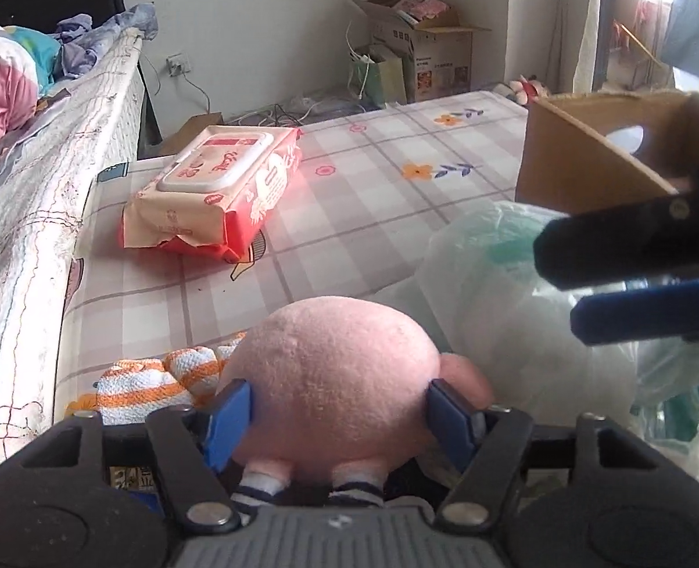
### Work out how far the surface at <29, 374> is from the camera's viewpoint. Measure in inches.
9 in

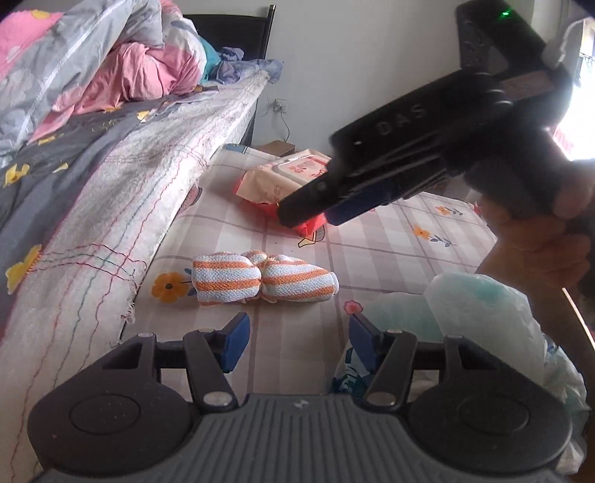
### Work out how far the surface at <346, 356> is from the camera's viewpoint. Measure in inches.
9 in

